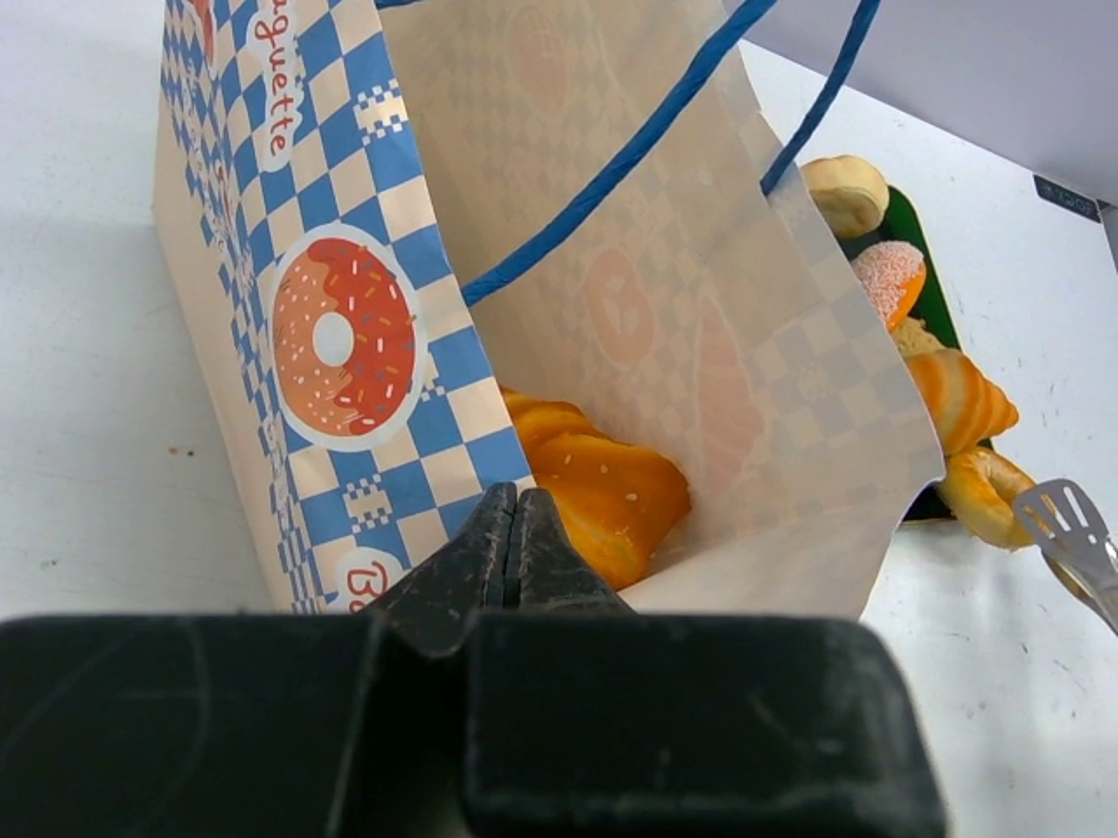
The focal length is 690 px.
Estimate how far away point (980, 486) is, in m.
0.508
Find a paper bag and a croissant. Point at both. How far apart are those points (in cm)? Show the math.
Paper bag: pixel (704, 318), depth ≈ 23.8 cm
Croissant: pixel (972, 411), depth ≈ 50.1 cm
Gap in the image plane ≈ 26.1 cm
Depth gap = 50.1 - 23.8 = 26.3 cm
Straight-line distance = sqrt(gap in the image plane^2 + depth gap^2) = sqrt(26.1^2 + 26.3^2) = 37.1 cm
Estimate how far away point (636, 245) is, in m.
0.270
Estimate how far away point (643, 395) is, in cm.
28.3
